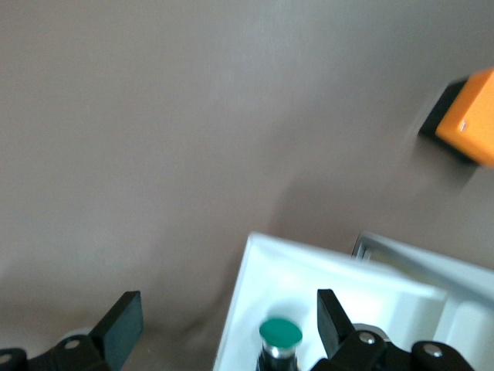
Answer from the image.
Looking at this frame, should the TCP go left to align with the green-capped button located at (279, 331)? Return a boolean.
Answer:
false
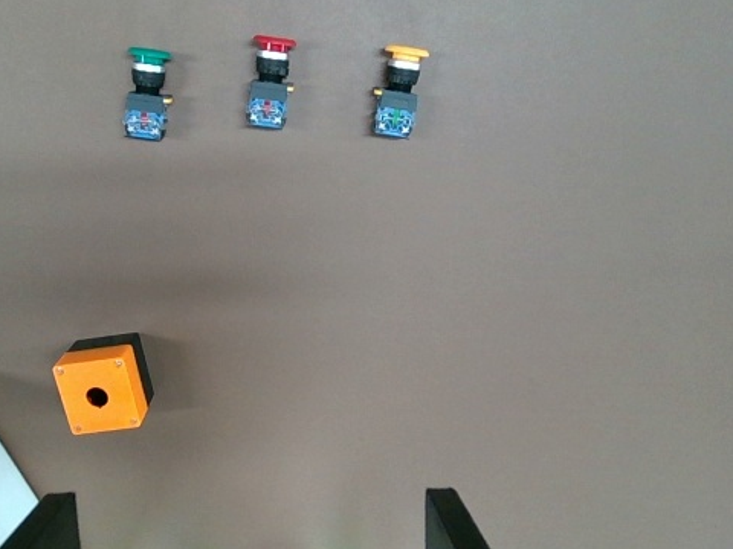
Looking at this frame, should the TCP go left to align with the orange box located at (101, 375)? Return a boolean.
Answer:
true
